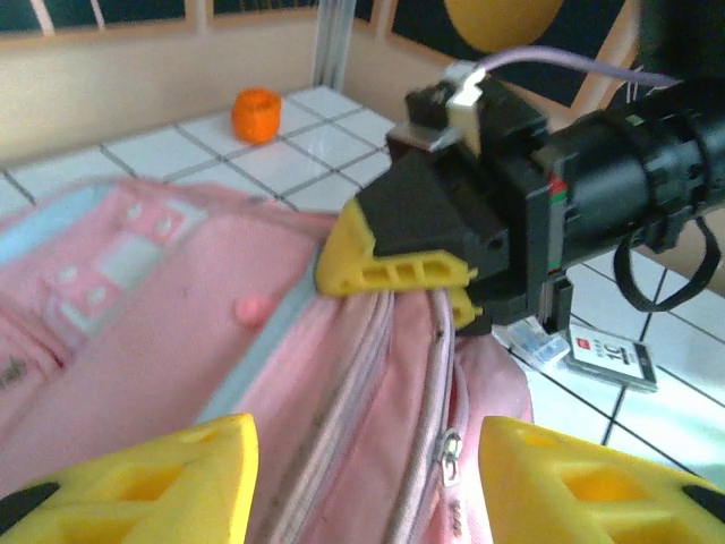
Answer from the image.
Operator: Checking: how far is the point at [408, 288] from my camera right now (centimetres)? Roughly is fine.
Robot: Looks like 18 centimetres.
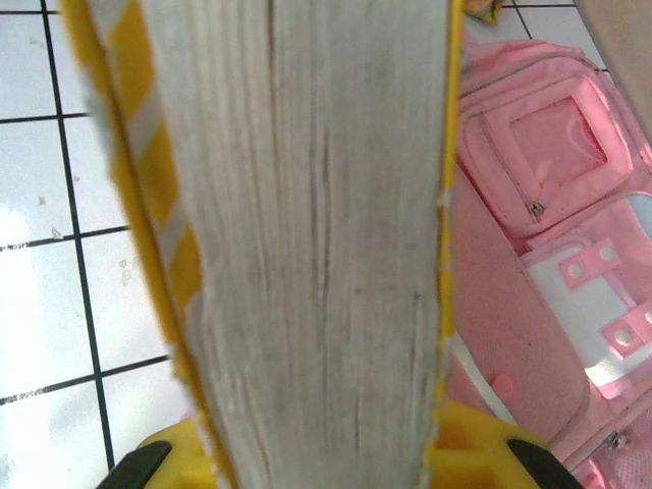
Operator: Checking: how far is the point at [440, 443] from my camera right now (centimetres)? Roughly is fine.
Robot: Looks like 6 centimetres.
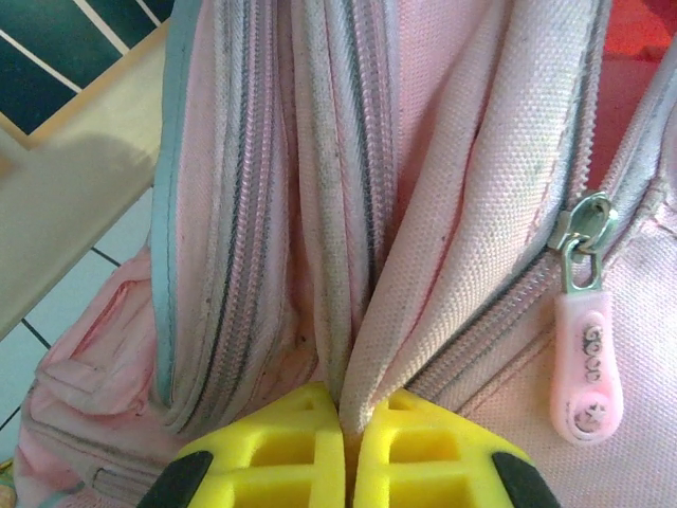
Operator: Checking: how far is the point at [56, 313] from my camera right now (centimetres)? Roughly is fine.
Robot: Looks like 43 centimetres.
